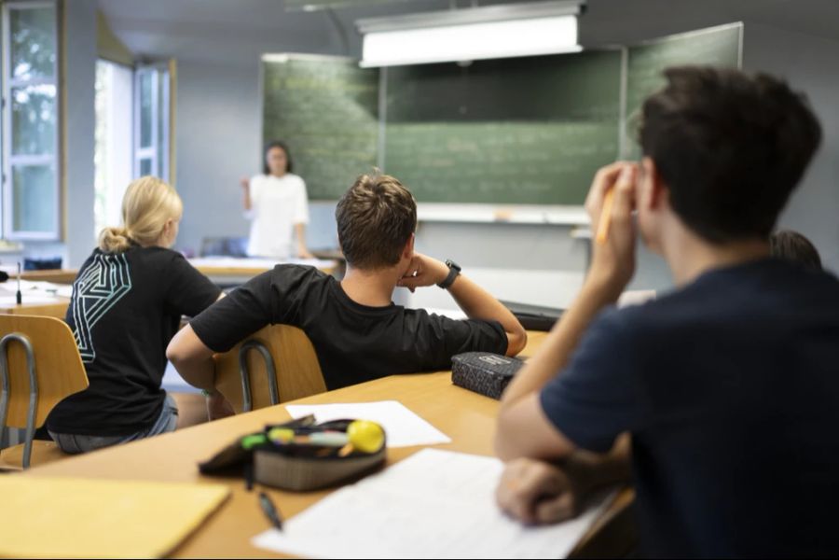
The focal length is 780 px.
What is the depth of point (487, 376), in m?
1.577
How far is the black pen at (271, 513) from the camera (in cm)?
88.6
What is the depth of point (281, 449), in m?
0.998
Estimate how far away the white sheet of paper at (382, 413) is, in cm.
132.7
